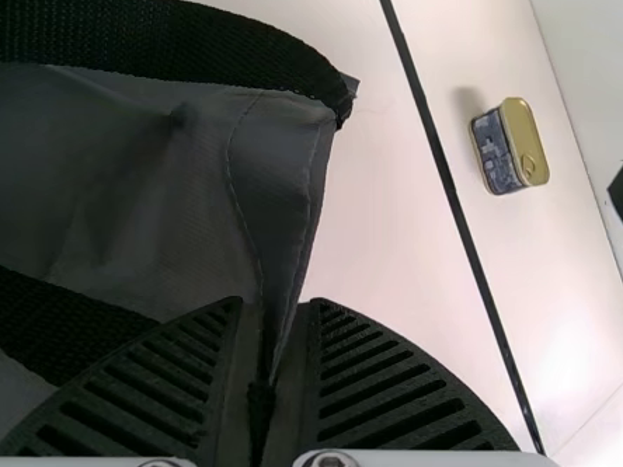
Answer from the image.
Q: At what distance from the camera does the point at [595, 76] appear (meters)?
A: 0.74
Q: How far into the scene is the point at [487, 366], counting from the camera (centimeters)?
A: 55
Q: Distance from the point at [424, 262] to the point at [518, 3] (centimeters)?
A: 44
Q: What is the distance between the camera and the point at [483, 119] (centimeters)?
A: 60
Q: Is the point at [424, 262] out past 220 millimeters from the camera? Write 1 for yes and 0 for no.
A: 1
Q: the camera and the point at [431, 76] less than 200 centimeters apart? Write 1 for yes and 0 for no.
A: 1
